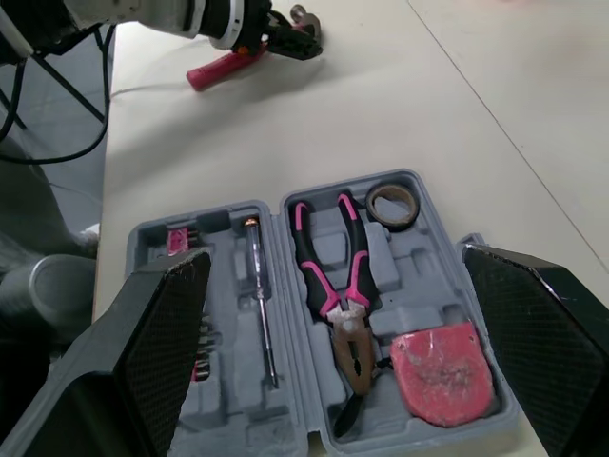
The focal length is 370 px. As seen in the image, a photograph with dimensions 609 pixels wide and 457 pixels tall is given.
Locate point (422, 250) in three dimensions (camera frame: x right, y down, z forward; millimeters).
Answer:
(90, 17, 288)

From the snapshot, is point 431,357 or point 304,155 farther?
point 304,155

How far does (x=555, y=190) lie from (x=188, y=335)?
344 millimetres

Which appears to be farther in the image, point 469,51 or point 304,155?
point 469,51

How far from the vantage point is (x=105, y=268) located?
31.7 centimetres

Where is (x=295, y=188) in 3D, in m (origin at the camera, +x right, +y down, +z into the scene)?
(-0.010, -0.037, 0.341)

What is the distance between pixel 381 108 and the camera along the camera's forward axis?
0.390 meters

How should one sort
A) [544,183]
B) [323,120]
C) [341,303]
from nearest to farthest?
[341,303] < [544,183] < [323,120]

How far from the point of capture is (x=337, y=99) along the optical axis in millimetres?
401

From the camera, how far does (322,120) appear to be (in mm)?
386

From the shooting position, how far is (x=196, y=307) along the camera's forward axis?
0.296 feet

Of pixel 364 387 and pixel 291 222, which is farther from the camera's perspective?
pixel 291 222

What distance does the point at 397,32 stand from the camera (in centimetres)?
46.0

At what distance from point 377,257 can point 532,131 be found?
0.702 feet

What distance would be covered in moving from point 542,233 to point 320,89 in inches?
10.29

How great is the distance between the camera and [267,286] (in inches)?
11.17

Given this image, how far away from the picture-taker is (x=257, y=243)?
0.997 feet

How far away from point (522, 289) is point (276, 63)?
1.415 ft

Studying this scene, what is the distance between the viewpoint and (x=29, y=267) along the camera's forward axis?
0.380 metres

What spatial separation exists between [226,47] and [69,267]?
0.287 metres

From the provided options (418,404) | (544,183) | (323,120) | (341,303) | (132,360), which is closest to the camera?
(132,360)

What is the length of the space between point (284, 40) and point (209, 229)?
228mm

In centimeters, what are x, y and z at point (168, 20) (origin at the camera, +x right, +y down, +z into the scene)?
(-12.8, -19.5, 34.8)
